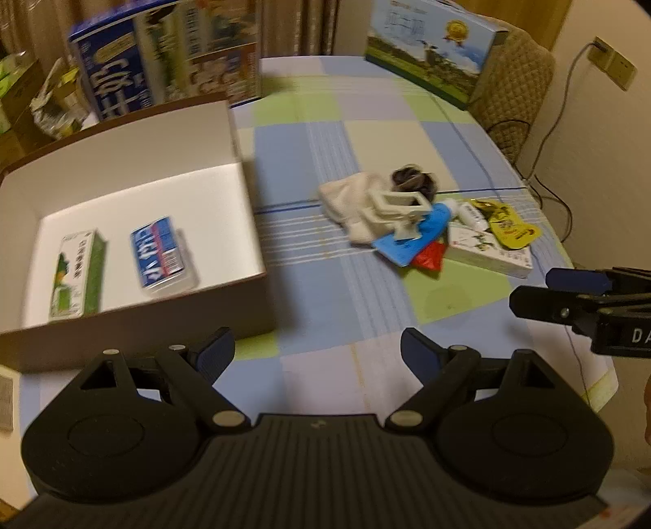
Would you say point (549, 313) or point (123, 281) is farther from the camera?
point (123, 281)
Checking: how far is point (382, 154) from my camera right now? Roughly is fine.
roughly 0.44 meters
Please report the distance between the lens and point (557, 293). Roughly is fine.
roughly 0.13 meters
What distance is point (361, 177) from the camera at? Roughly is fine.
roughly 0.33 meters
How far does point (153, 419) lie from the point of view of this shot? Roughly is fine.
roughly 0.05 meters
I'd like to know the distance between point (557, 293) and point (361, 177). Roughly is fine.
roughly 0.24 meters
